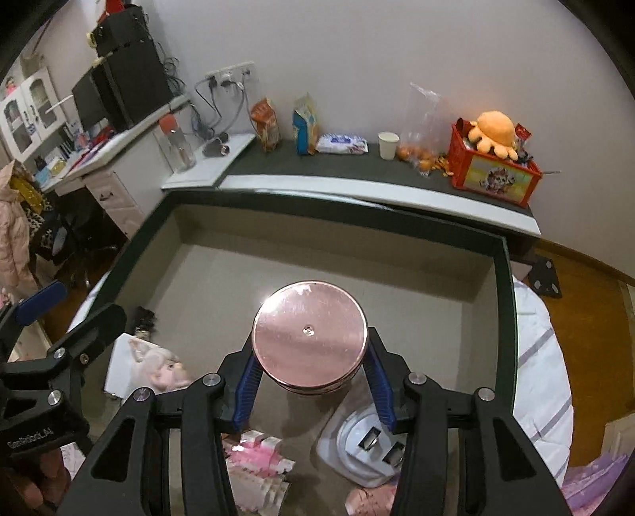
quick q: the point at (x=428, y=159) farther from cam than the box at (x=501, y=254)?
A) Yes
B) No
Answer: A
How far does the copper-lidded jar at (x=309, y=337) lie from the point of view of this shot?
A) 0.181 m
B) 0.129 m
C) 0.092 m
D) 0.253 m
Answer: C
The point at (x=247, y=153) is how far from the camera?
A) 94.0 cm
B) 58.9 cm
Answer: A
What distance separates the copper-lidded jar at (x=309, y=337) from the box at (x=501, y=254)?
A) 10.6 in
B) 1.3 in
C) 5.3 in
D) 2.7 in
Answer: C
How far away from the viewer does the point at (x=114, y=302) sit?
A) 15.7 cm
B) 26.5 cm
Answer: A
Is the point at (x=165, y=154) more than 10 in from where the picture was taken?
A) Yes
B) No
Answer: A
